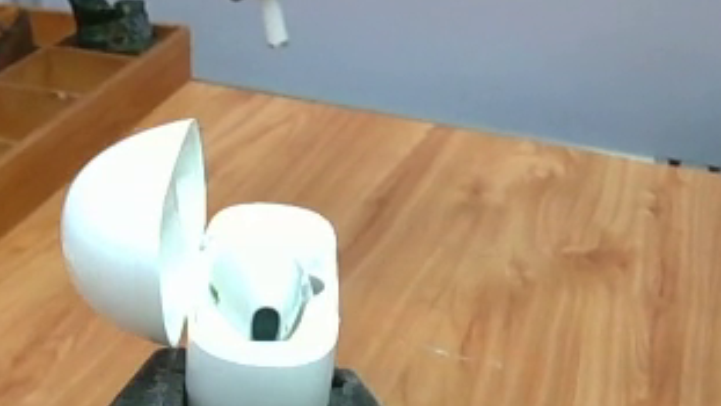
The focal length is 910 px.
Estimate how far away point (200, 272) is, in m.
0.127
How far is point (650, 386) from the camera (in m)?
0.455
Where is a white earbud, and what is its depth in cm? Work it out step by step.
Location: (258, 286)
Edge pixels: (211, 271), (301, 312)
Size in the image = √((301 − 211)² + (312 − 271)²) = 99 px
Real size ≈ 1.4 cm
Depth = focal length × real size ÷ size in the image = 910 × 1.4 ÷ 99 = 12.9 cm
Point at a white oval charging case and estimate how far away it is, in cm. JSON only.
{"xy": [140, 247], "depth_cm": 11.5}
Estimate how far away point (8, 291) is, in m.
0.525
